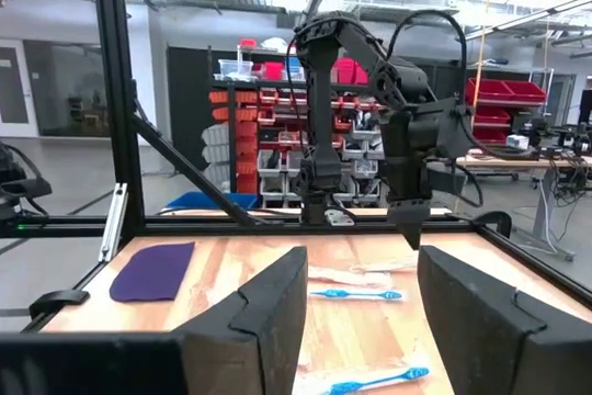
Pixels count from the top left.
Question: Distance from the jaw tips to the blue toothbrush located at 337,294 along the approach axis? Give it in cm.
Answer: 34.0

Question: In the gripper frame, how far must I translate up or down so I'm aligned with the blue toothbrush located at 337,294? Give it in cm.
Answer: 25.7 down

